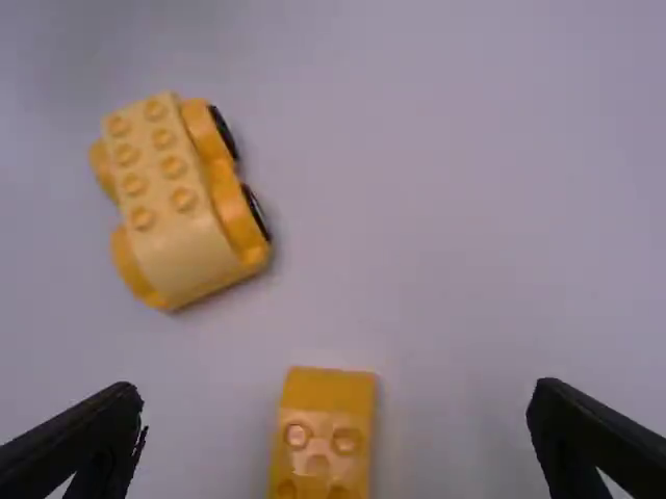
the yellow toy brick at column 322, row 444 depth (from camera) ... 0.131 m.
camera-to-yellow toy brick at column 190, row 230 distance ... 0.148 m.
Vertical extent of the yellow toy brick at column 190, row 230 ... 0.044 m.
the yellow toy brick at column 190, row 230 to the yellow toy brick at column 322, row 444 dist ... 0.087 m.
